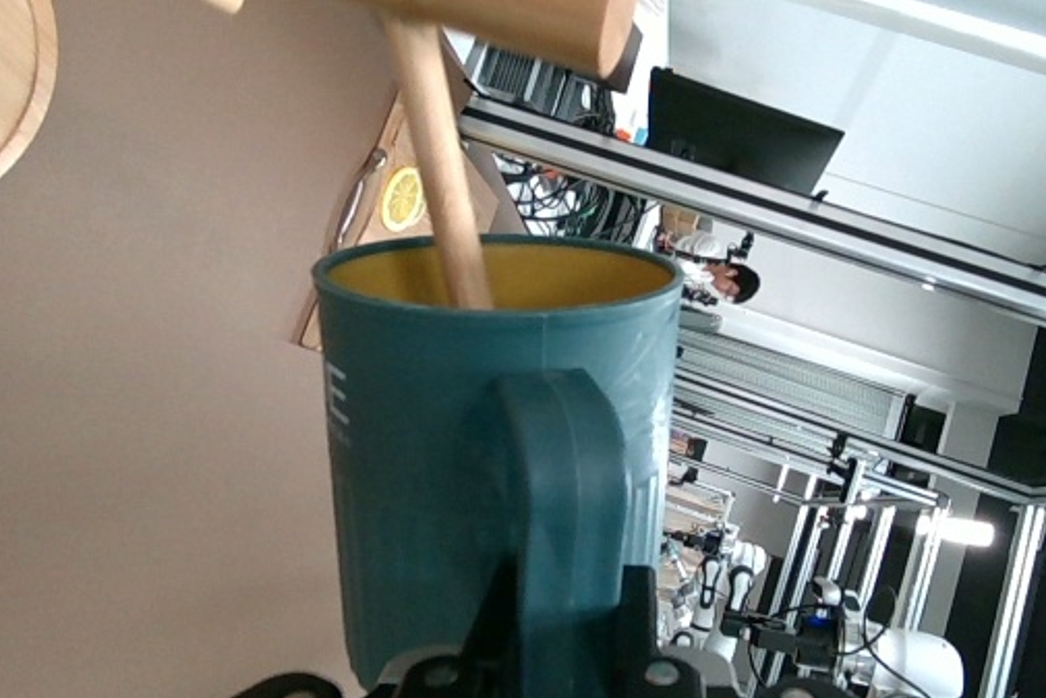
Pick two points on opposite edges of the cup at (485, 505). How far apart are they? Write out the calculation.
Actual span ≈ 6.5 cm
Edge pixels: (334, 496), (659, 516)
Apparent span = √((659 - 334)² + (516 - 496)²) = 326 px
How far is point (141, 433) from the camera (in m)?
0.506
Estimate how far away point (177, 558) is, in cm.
58.8
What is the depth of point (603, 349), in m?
0.146
